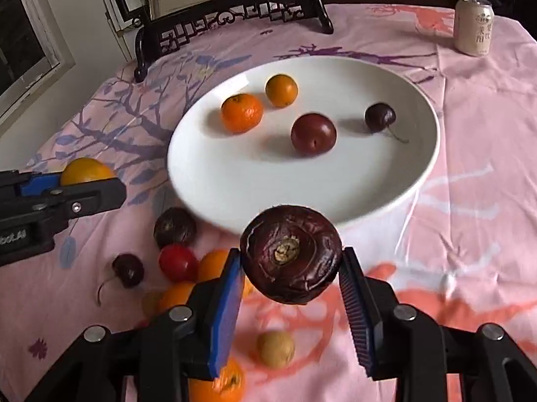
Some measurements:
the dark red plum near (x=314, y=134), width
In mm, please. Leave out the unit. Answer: 40
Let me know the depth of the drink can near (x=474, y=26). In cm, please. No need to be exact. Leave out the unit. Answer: 35
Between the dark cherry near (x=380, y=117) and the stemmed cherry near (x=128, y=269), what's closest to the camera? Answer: stemmed cherry
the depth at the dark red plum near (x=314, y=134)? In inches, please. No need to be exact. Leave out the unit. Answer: 10
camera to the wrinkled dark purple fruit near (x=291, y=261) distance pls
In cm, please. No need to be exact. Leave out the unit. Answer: 11
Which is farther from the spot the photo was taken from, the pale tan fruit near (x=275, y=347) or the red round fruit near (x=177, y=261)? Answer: red round fruit
